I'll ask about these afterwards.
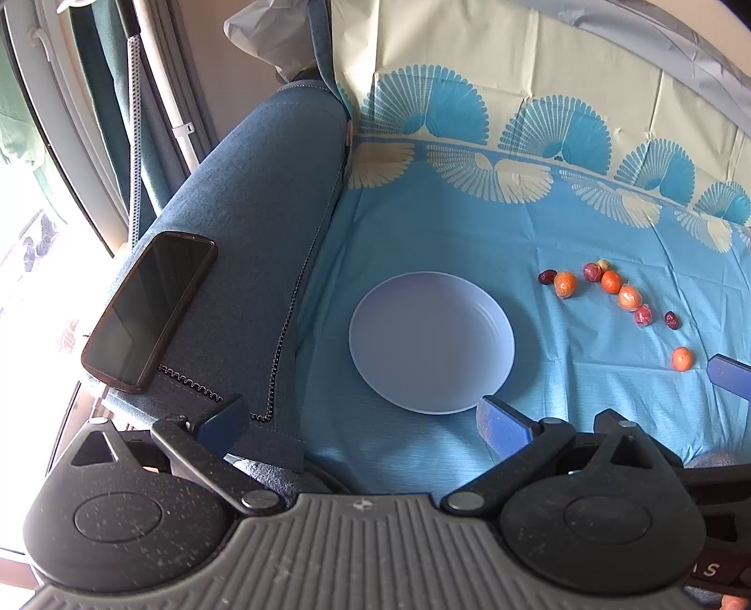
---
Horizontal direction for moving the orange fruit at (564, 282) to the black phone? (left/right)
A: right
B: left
B: left

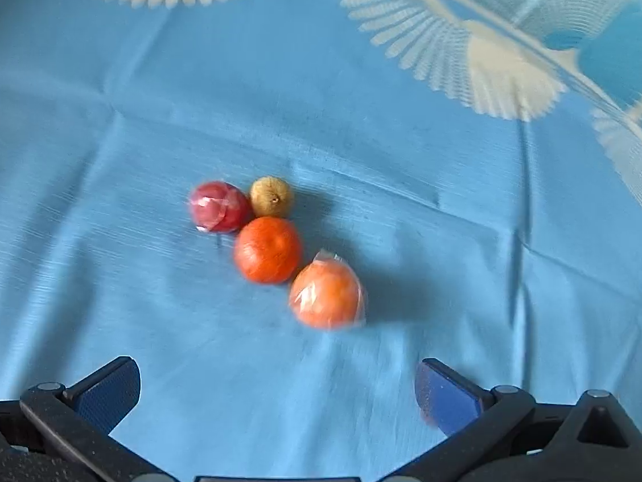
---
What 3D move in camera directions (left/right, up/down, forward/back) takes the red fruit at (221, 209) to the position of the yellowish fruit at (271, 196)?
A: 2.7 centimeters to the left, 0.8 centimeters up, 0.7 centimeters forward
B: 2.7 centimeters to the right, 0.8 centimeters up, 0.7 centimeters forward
B: 2.7 centimeters to the right, 0.8 centimeters up, 0.7 centimeters forward

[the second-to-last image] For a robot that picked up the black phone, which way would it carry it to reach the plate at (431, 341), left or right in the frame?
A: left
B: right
B: right

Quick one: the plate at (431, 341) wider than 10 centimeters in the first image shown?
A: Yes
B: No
A: Yes

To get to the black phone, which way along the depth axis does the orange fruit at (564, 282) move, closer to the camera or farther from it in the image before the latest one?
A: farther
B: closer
B: closer

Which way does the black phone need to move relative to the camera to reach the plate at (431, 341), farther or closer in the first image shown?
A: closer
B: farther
B: farther

